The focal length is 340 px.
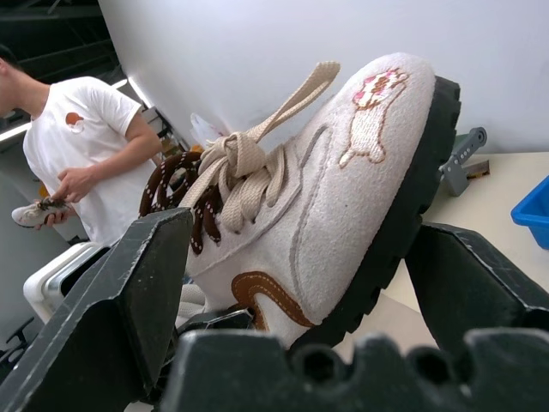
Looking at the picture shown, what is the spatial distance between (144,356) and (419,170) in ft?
0.263

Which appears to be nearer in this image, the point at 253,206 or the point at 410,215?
the point at 410,215

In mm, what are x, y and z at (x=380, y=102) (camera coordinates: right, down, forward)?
(31, -29, 97)

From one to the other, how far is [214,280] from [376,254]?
0.236ft

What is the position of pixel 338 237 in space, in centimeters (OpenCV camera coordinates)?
(1.8, 0.8, 9.0)

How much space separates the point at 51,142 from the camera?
3.540ft

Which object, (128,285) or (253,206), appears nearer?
(128,285)

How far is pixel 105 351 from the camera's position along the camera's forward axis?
0.060m

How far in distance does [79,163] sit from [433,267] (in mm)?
1210

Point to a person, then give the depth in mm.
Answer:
(86, 146), 1078 mm

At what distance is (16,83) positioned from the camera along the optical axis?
104.0 centimetres

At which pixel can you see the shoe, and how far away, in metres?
(343,198), 0.090 metres

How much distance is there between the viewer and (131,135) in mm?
1096

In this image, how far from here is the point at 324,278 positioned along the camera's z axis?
0.092 metres

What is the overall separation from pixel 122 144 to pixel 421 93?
46.40 inches

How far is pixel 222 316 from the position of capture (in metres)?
0.144

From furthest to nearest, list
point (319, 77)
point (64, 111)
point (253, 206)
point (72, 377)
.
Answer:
point (64, 111)
point (319, 77)
point (253, 206)
point (72, 377)

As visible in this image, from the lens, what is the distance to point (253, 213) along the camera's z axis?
4.50 inches

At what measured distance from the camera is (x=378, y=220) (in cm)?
9.0
